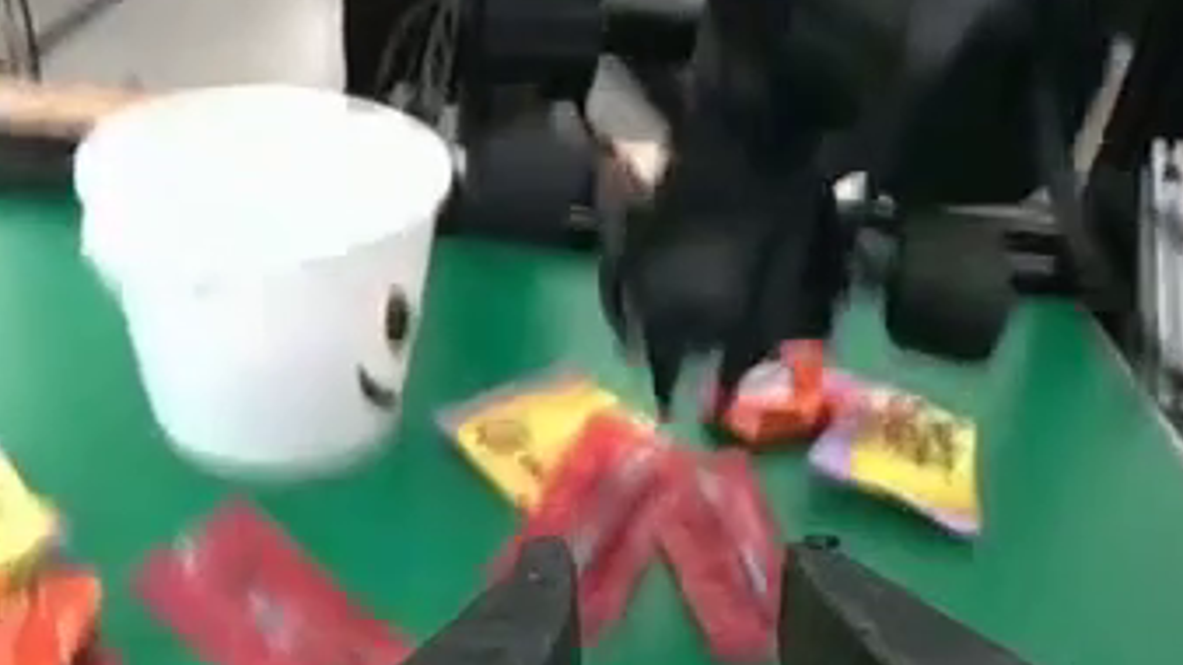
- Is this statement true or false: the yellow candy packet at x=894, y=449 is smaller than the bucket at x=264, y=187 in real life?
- true
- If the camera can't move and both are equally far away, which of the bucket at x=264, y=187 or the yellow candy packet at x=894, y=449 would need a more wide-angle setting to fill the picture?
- the bucket
